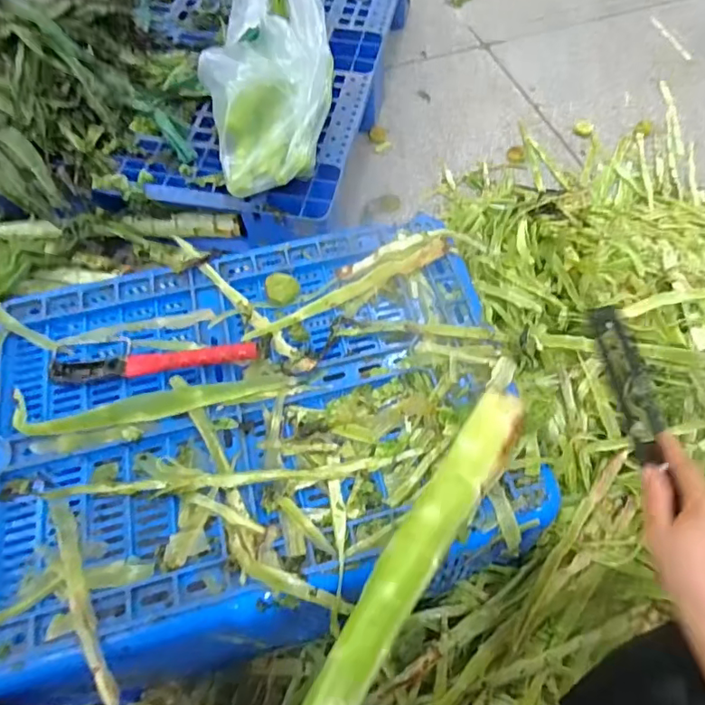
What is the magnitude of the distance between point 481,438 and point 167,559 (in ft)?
0.959

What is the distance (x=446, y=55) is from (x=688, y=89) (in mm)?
629

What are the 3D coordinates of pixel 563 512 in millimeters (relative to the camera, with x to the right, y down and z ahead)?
(259, 196, 607)

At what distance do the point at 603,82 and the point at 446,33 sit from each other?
451mm

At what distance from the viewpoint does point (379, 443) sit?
500 mm

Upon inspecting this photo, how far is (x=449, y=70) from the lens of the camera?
1347 millimetres

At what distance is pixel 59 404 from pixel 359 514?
0.328 meters

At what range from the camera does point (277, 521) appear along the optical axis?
47.9cm

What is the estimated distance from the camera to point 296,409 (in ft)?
1.737

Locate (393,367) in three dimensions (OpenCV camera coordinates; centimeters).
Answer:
(4.5, 1.6, 54.1)

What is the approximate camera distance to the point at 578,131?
1219 millimetres

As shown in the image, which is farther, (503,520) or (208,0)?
(208,0)

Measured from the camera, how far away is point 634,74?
1300mm

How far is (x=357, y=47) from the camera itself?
3.867 ft

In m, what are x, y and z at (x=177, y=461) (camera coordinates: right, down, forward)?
(-0.164, 0.105, 0.513)

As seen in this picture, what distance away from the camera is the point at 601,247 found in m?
0.771

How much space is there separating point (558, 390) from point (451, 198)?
24.12 inches

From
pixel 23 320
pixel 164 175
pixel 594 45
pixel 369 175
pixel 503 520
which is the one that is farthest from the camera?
pixel 594 45

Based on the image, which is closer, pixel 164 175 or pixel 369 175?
pixel 164 175

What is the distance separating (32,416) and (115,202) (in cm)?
59.0

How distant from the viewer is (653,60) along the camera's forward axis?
132.1cm

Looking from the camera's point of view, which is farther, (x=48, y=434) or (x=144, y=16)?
(x=144, y=16)

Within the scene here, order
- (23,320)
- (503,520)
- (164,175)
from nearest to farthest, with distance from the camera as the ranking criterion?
(503,520) → (23,320) → (164,175)
